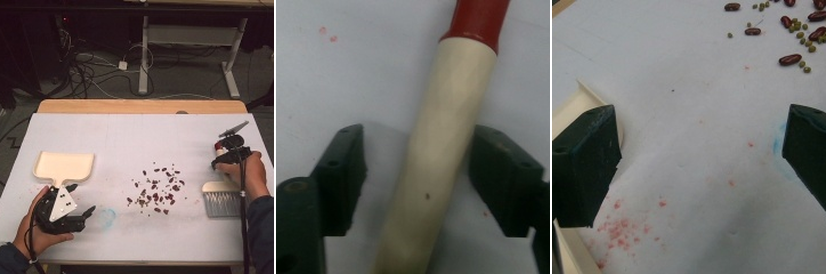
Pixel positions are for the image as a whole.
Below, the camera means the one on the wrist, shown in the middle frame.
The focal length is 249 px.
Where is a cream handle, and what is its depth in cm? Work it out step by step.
Position in the image: (447, 114)
Edges: (414, 128), (468, 145)
Size in the image = √((468 − 414)² + (145 − 128)²) = 57 px
Real size ≈ 2.0 cm
Depth = focal length × real size ÷ size in the image = 249 × 2.0 ÷ 57 = 8.7 cm
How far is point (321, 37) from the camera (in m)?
0.11
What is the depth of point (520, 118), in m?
0.11
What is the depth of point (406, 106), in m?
0.11
